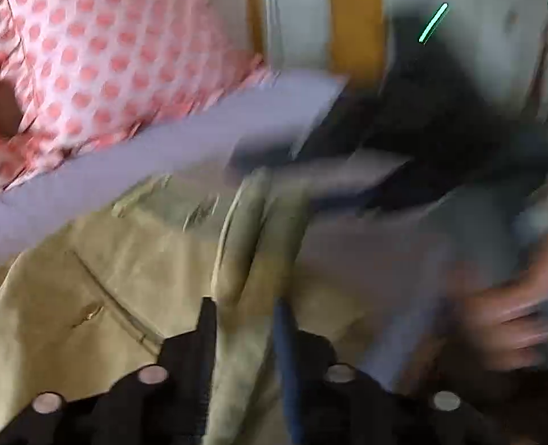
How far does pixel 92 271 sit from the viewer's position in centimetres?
20.8

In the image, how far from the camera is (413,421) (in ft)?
0.21

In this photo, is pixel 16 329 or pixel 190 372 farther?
pixel 16 329

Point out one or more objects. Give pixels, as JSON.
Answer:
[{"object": "khaki pants", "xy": [18, 364]}]

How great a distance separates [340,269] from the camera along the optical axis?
226mm

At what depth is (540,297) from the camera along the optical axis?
12.6 cm

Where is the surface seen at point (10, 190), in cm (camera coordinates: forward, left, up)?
(35.3, 33.3, 4.2)

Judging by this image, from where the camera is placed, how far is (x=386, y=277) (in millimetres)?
217

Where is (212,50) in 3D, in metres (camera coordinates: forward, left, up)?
(0.522, 0.097, 0.283)

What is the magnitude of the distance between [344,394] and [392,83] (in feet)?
0.37

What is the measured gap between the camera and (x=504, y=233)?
0.14 meters

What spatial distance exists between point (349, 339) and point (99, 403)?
0.468ft

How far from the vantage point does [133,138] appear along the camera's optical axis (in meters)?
0.45

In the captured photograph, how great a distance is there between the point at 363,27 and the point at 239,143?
157.9 centimetres

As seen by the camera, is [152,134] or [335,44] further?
[335,44]

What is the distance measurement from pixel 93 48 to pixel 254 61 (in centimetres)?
35.5

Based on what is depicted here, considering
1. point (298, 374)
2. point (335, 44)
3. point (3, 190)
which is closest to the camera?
point (298, 374)

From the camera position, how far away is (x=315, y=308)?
19.5 cm
